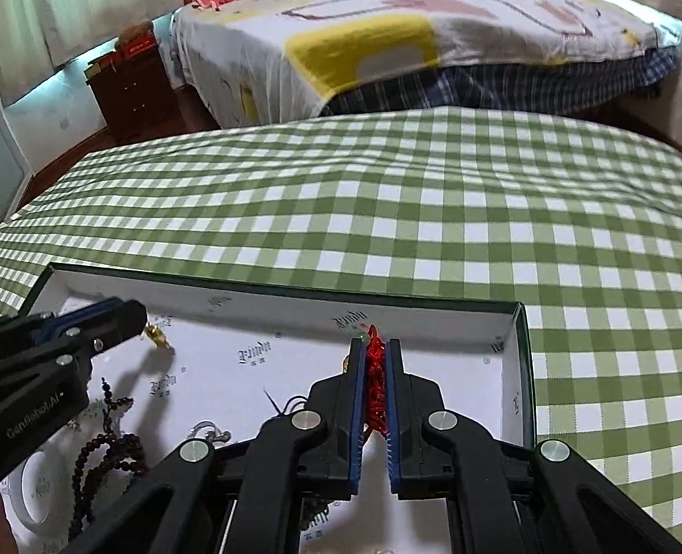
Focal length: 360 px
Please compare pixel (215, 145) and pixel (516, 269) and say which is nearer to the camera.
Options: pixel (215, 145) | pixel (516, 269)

pixel (516, 269)

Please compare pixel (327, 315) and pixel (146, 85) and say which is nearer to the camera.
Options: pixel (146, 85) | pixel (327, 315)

pixel (327, 315)

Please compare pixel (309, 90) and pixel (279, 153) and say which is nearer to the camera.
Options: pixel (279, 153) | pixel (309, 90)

pixel (279, 153)

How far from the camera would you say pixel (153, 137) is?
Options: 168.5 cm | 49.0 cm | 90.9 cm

168.5 cm

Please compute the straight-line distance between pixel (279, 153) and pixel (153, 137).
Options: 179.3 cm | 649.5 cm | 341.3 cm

179.3 cm

